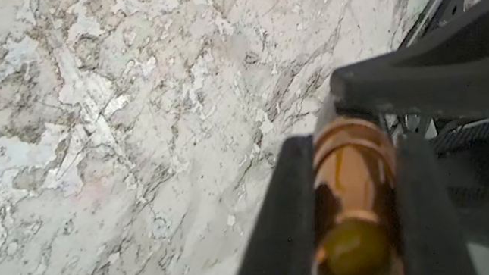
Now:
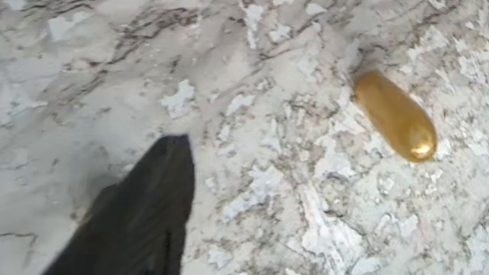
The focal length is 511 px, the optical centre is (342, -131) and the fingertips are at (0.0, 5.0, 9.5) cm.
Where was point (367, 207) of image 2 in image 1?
[115, 58]
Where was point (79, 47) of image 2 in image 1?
out of view
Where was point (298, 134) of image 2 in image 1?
[51, 5]
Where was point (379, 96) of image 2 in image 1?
out of view
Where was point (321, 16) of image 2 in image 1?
out of view
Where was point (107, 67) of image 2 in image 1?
out of view
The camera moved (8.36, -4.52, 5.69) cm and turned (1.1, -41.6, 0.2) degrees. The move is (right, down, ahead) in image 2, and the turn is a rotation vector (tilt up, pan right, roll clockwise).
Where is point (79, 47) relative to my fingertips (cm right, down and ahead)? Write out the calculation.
Match in image 1: out of view, so can't triangulate
Depth by eye: about 22.7 cm
Right of the camera: about -11.7 cm
Down from the camera: about 7.4 cm
Offset = (right, down, depth) - fingertips = (-11.7, 7.4, 22.7) - (0.0, 5.0, 9.5) = (-11.7, 2.4, 13.2) cm
Between the fingers? no
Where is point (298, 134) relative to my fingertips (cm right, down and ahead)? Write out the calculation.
Match in image 1: (51, 5)
Lens distortion: small
Corrected for the turn = (51, 5) rotated by (-1.1, 41.6, -0.2) degrees = (450, 0)
Disparity in x = 450 - 298 = 152 px
Pixels from centre = 450 - 342 = 108 px
Depth = (focal length * move right - pixels from centre * move ahead) / disparity = (511 * 8.36 - 108 * 5.69) / 152 = (4271.96 - 614.52) / 152 = 3657.44 / 152 = 24.1 cm
Right of the camera: about -2.1 cm
Down from the camera: about 11.7 cm
Offset = (right, down, depth) - fingertips = (-2.1, 11.7, 24.1) - (0.0, 5.0, 9.5) = (-2.1, 6.7, 14.6) cm
Between the fingers? no
